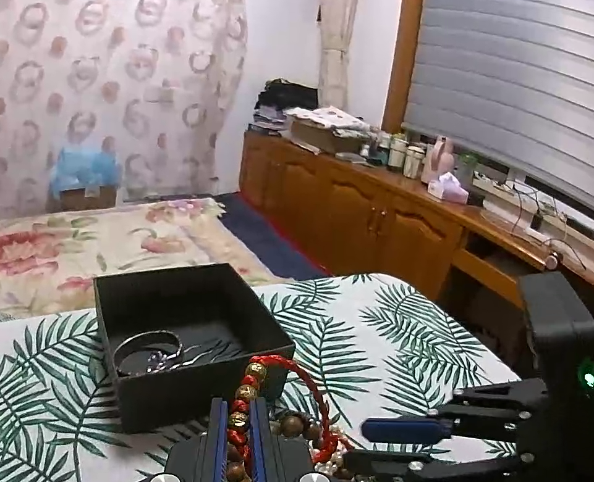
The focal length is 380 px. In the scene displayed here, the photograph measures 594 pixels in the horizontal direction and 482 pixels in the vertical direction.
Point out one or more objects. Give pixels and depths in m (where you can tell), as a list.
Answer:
- closed roller blind (542, 74)
- low wooden cabinet (369, 210): 1.649 m
- curtain (41, 79): 1.504 m
- bed (34, 253): 0.938 m

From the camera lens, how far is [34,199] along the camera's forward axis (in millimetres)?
1692

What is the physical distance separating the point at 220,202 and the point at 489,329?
51.59 inches

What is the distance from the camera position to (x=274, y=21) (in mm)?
2135

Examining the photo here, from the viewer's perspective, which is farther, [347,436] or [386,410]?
[386,410]

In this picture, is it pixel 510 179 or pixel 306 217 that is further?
pixel 306 217

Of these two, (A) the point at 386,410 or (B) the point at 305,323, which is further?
(B) the point at 305,323

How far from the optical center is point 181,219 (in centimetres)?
135.8

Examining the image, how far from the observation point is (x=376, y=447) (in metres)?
0.258

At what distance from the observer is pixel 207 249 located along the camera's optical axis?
1.173 metres

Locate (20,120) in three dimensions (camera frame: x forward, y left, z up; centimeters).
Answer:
(150.5, 135.2, 70.2)

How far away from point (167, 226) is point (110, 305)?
1.022 meters

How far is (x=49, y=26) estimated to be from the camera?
141.4 cm

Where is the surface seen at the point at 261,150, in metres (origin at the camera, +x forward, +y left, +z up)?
(2.245, 0.197, 0.550)

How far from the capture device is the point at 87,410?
0.224 metres

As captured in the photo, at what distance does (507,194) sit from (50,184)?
225.1cm

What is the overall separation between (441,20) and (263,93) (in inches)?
46.29

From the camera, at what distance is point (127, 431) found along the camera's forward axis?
21.4cm
